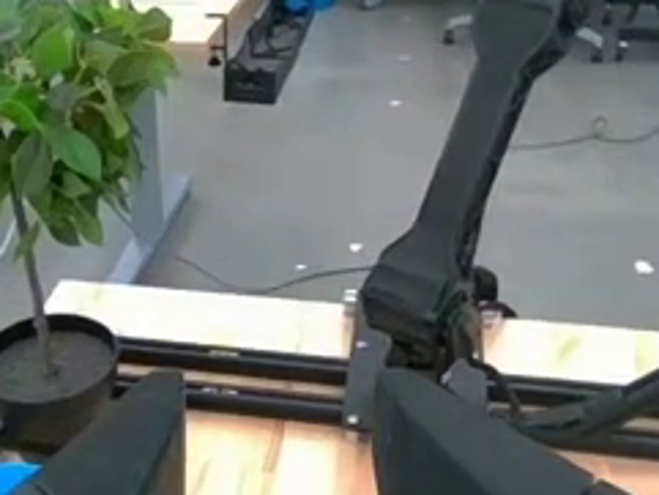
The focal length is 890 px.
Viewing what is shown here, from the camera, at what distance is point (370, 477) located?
2.536 ft

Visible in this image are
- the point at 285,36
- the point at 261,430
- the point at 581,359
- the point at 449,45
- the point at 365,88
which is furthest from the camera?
the point at 449,45

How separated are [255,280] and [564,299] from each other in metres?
0.86

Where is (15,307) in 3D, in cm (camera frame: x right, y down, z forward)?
(-87.6, 16.8, 236.9)

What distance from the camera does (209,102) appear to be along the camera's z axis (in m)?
3.59

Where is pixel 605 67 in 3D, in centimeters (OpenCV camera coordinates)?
(120.3, -79.8, 414.0)

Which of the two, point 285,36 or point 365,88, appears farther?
point 365,88

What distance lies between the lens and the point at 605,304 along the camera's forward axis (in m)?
2.55

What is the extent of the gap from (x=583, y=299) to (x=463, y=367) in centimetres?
187.3

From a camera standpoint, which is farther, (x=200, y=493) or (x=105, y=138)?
(x=200, y=493)

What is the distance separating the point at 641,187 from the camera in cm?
316.3

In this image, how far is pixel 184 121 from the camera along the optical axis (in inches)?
134.84

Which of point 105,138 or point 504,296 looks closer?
point 105,138

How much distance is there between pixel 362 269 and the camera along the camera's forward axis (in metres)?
2.60

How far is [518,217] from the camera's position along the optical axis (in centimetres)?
295.5

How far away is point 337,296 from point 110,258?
25.71 inches

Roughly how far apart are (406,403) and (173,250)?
2.59 m

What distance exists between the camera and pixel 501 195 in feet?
10.09

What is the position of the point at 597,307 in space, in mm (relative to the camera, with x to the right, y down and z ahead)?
(722, 167, 2548)

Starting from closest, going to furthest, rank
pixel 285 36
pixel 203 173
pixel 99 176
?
pixel 99 176 < pixel 285 36 < pixel 203 173

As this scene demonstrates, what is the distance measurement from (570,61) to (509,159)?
43.60 inches

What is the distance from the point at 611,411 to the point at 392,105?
9.631 feet

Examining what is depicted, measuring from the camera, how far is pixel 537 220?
2941 millimetres
